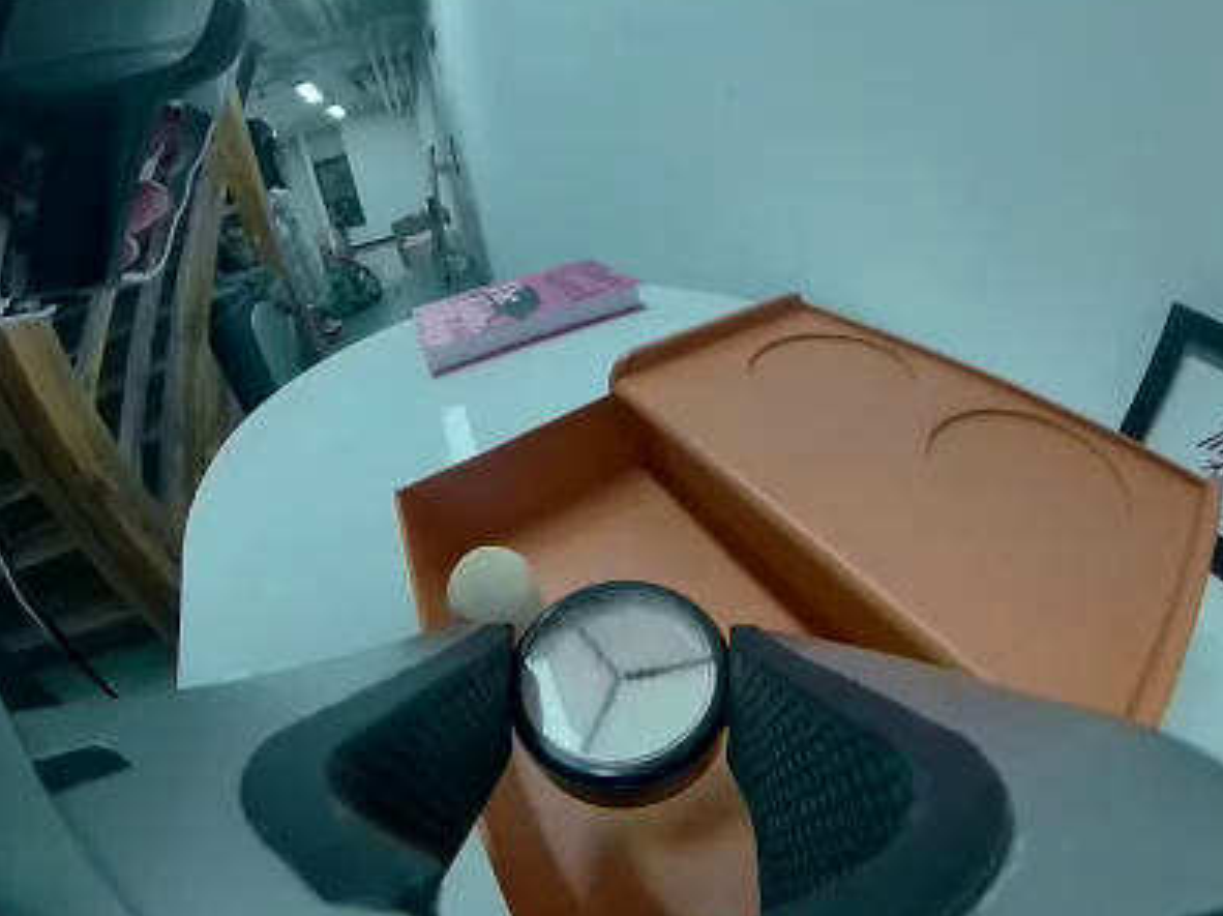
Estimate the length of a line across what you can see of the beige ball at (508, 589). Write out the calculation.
True size ≈ 3.5 cm
Edges: (449, 580), (541, 594)
Apparent size = sqrt((541 - 449)^2 + (594 - 580)^2) = 93 px
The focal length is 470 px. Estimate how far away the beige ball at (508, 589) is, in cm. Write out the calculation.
Distance from the camera = focal length * true size / apparent size = 470 * 3.5 / 93 = 17.7 cm
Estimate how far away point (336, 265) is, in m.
3.366
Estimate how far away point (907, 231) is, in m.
0.325
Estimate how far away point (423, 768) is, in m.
0.063
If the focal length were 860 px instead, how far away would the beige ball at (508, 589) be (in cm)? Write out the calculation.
Distance from the camera = focal length * true size / apparent size = 860 * 3.5 / 93 = 32.4 cm
